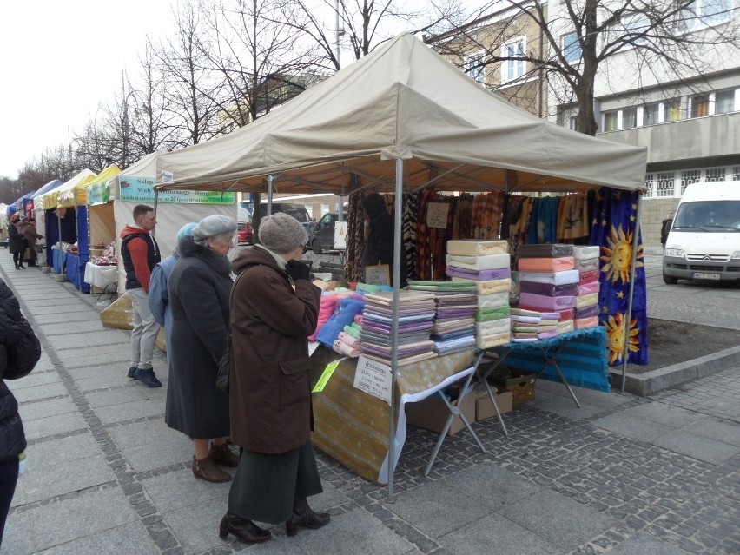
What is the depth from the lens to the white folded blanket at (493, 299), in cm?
379.7
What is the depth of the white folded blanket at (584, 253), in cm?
442.4
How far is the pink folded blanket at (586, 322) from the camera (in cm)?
450.0
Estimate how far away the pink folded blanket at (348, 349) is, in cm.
350.6
